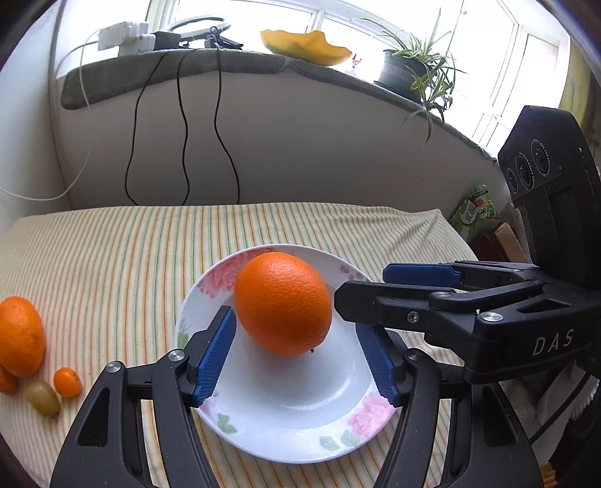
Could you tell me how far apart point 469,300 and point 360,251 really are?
Straight line: 231 millimetres.
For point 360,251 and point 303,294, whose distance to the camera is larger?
It would be point 360,251.
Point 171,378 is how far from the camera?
Point 171,378 sits about 61 millimetres away.
